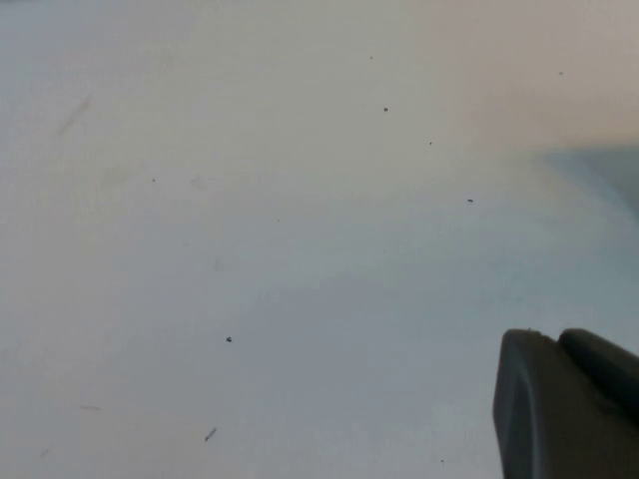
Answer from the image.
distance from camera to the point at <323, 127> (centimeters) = 39.9
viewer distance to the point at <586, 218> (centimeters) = 31.8
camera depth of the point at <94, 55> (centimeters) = 46.7
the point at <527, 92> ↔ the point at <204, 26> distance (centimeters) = 26.3
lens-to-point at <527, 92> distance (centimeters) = 41.3
